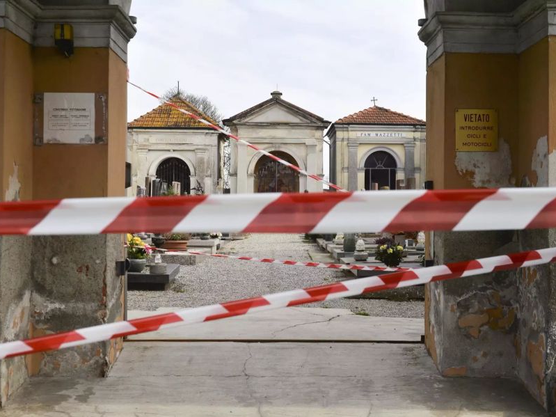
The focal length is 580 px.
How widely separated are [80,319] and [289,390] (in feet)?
5.51

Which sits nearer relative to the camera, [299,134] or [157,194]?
[157,194]

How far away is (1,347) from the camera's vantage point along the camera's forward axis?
207cm

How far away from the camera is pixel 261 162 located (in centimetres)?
3248

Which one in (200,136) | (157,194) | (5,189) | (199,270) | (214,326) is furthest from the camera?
(200,136)

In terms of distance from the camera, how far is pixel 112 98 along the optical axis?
4.61 meters

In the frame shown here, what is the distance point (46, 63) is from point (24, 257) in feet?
4.86

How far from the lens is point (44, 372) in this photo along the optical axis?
4434 millimetres

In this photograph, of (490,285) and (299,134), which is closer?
(490,285)

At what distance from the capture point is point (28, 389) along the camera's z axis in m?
4.16

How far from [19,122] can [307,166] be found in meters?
27.3

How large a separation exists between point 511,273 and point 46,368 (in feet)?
11.9

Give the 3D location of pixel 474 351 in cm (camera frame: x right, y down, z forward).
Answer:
(152, 111, 447)

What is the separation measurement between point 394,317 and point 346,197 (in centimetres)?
549

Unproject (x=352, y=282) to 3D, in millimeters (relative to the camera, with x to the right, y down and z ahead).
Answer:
(314, 311, 2447)

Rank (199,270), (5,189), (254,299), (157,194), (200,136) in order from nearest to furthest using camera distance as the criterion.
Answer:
(254,299) < (5,189) < (199,270) < (157,194) < (200,136)

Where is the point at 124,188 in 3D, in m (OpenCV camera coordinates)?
(-1.35, -0.18, 5.11)

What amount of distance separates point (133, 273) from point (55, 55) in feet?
19.0

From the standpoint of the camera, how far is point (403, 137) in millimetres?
31549

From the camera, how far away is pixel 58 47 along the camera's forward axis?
14.4 feet

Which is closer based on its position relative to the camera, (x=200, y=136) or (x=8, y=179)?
(x=8, y=179)

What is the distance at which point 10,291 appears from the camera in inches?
158

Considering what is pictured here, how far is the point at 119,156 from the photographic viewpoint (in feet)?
16.1
